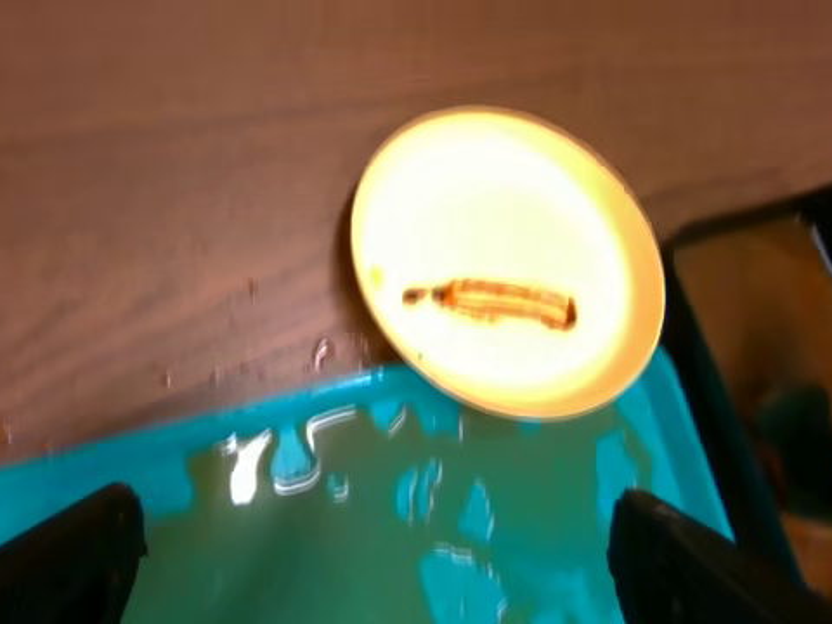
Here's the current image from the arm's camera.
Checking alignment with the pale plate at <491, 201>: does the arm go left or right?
right
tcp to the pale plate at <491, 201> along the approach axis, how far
26.5 centimeters
